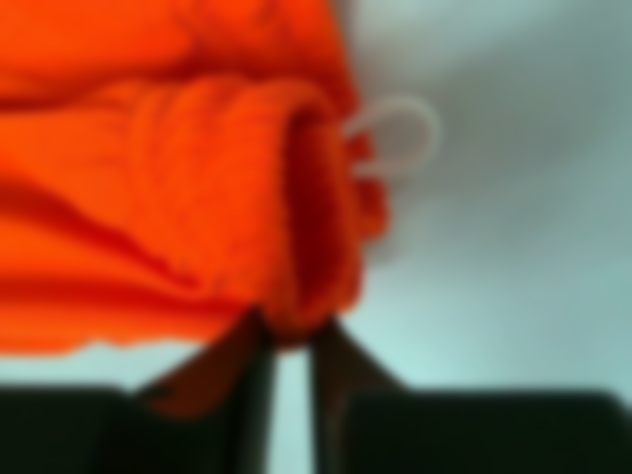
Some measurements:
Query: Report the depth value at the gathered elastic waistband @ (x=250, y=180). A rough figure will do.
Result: The depth is 14 cm.
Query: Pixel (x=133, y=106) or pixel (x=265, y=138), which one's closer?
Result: Pixel (x=265, y=138) is closer.
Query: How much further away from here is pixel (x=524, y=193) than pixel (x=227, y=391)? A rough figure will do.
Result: Pixel (x=524, y=193) sits 13 cm further back.
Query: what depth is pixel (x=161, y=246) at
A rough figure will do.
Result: Close to 17 cm.
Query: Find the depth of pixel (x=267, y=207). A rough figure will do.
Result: Depth: 14 cm.
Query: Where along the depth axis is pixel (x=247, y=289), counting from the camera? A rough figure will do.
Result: Around 14 cm.
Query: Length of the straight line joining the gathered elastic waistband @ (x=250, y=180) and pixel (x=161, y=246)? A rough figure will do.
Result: I get 5 cm.
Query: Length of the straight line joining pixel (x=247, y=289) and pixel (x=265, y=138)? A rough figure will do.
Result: I get 4 cm.
